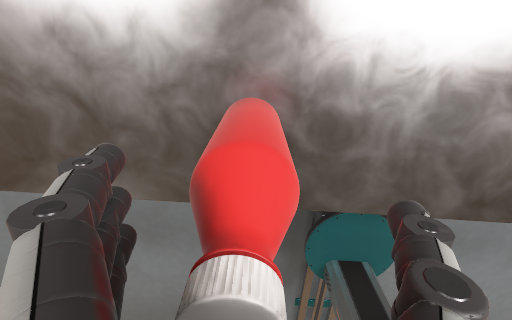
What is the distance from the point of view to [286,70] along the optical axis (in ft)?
0.90

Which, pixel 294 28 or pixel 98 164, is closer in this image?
pixel 98 164

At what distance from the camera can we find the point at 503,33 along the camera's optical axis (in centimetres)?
25.8

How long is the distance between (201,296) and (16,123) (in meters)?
0.36

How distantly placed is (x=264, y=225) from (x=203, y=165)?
51 millimetres

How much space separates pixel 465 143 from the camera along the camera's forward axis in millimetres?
303

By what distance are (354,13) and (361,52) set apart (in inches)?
1.48

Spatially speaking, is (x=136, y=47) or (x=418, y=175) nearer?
(x=136, y=47)

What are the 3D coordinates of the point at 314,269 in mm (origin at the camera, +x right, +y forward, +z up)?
(283, 1235, -529)

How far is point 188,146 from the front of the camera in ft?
1.01

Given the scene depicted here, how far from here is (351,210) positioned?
0.34 metres

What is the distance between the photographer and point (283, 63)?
0.27 m

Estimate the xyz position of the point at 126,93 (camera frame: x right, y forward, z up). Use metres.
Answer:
(-0.144, 0.284, 0.074)

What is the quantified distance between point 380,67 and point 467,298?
0.823ft

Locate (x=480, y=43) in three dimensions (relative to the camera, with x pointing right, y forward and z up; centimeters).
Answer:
(23.0, 26.1, 11.9)

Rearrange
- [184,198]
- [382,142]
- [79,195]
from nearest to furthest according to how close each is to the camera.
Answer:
[79,195]
[382,142]
[184,198]

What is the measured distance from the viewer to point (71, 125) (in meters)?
0.30

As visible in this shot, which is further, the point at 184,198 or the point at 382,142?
the point at 184,198

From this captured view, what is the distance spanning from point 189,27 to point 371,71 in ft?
0.64

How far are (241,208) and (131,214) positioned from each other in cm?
151.0

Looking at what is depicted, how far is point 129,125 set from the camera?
0.977 feet

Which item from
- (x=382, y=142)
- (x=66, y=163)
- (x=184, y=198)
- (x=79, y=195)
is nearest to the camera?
(x=79, y=195)

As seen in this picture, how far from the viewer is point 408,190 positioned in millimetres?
327
